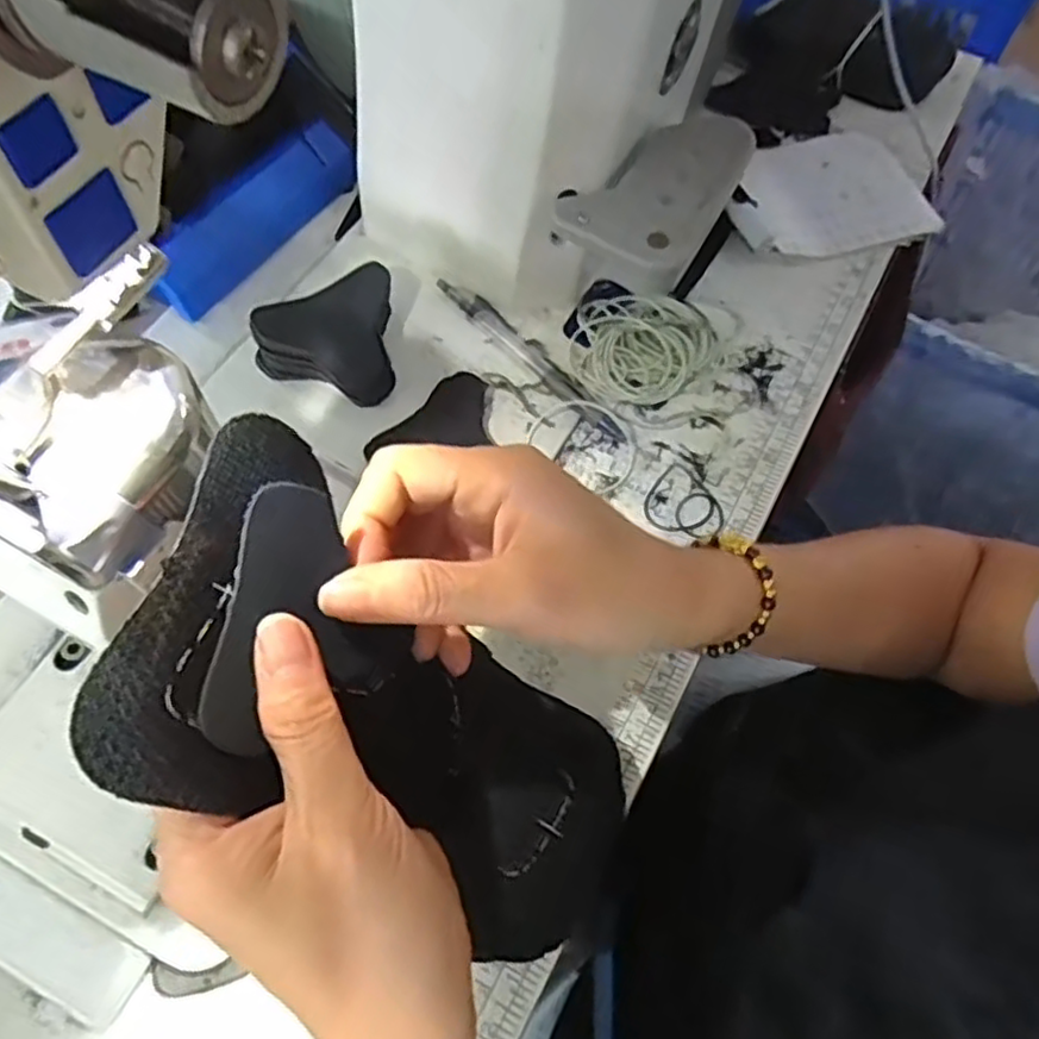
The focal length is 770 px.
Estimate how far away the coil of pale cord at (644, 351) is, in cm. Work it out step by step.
Opposite edges: (570, 347), (718, 347)
Physical span ~ 8.7 cm
Apparent span = 718 - 570 = 148 px
Distance from the camera = focal length * physical span / apparent span = 770 * 8.7 / 148 = 45.3 cm
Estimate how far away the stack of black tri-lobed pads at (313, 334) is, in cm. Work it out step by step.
Opposite edges: (249, 317), (390, 317)
Physical span ~ 7.5 cm
Apparent span = 390 - 249 = 141 px
Distance from the camera = focal length * physical span / apparent span = 770 * 7.5 / 141 = 41.0 cm
